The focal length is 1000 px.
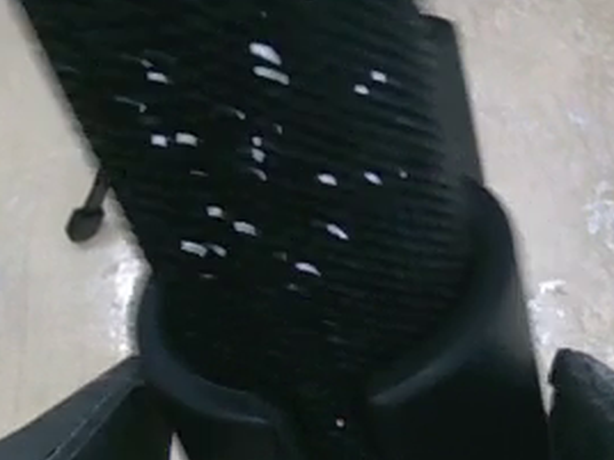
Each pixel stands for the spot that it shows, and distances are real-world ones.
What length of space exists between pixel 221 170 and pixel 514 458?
0.055m

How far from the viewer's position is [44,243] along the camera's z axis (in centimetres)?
51.0

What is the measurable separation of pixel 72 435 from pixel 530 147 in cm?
40.7

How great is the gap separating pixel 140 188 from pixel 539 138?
414mm

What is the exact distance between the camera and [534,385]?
0.121 m

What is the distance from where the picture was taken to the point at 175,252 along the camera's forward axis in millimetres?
101

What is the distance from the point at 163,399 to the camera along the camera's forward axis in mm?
117

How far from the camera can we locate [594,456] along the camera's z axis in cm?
11.0

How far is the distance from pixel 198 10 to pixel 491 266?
46 millimetres

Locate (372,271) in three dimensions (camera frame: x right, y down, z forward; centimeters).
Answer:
(0.7, 0.4, 9.9)

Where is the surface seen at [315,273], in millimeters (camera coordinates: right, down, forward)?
(1, 4, 98)

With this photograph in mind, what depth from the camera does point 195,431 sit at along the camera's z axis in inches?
4.58

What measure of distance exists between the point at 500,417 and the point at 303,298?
0.031m

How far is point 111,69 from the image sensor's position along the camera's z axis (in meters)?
0.087

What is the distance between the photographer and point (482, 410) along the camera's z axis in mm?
111

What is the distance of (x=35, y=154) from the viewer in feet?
1.732

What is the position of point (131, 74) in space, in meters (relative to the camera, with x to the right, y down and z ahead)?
(-0.015, -0.013, 0.087)
